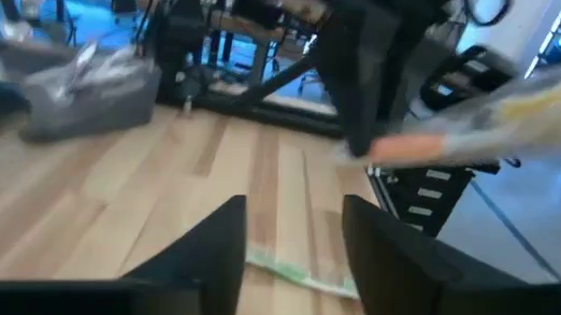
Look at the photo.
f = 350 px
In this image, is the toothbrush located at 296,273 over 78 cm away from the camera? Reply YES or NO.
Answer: NO
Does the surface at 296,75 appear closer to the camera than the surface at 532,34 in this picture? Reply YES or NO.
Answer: YES
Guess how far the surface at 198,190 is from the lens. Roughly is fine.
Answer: about 41 cm
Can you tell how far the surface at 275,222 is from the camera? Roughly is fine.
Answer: about 39 cm
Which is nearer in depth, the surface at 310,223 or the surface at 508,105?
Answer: the surface at 508,105
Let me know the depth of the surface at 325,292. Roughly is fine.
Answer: about 32 cm
